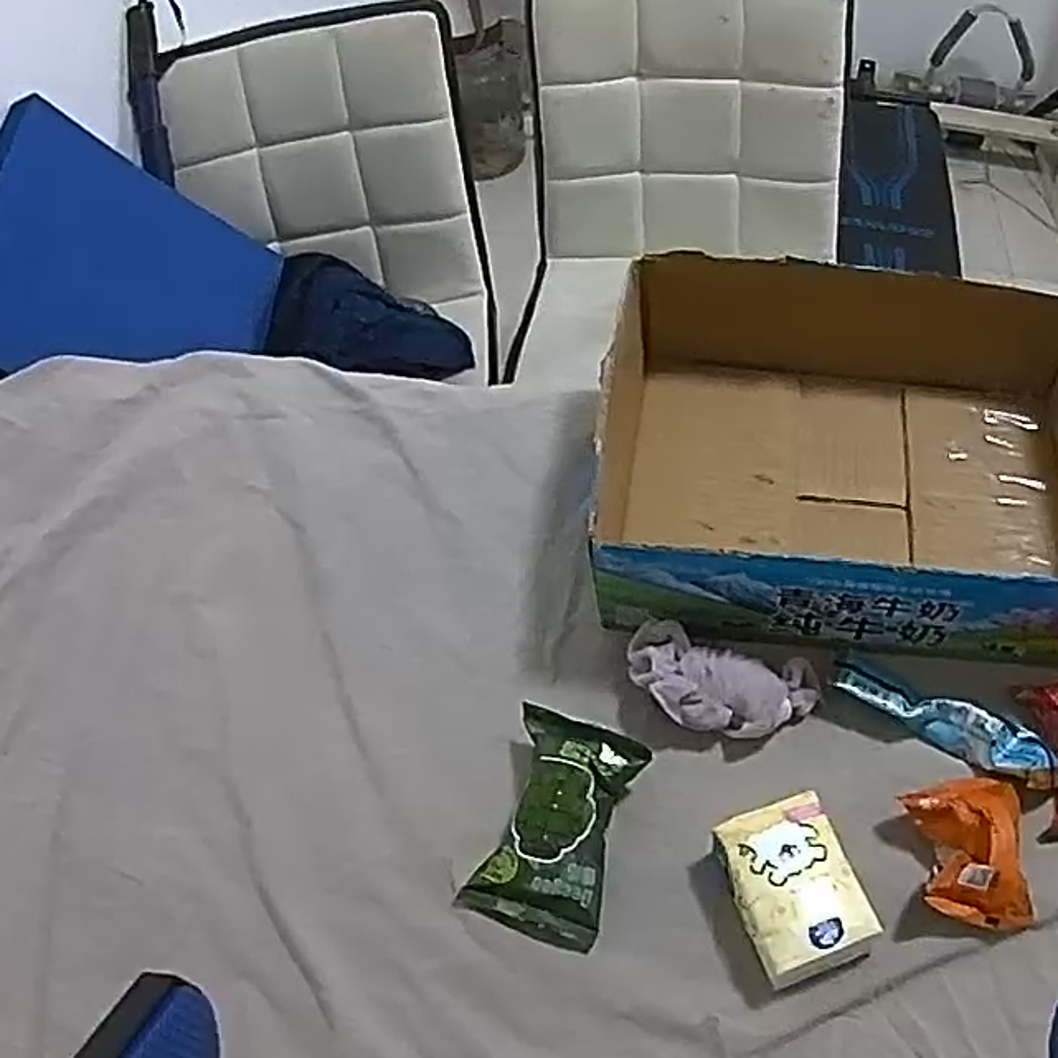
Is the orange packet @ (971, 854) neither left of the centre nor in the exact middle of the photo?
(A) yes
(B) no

A

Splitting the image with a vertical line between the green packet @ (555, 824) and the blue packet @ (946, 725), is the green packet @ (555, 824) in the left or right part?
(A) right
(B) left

B

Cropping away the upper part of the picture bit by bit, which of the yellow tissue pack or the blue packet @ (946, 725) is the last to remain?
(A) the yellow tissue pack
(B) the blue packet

A

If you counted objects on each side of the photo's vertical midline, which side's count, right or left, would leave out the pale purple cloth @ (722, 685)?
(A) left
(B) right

A

